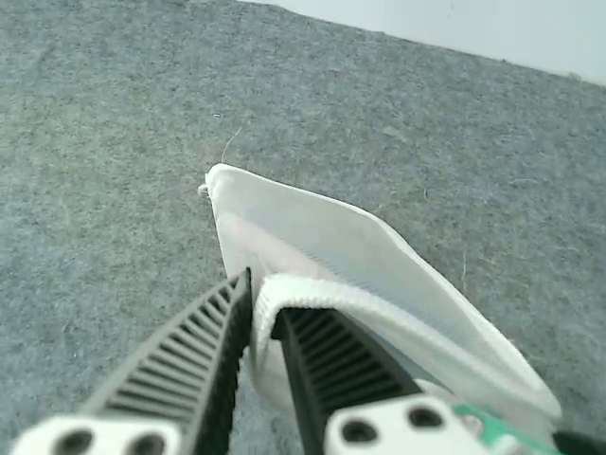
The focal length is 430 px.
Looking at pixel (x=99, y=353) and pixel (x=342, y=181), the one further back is pixel (x=342, y=181).
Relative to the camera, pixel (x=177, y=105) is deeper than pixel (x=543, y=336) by 6.6 cm.
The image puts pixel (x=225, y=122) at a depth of 33.7 cm.
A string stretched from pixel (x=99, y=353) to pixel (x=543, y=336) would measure 27.8 cm.
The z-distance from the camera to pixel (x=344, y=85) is 36.4 cm.
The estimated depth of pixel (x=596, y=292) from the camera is 29.1 cm.
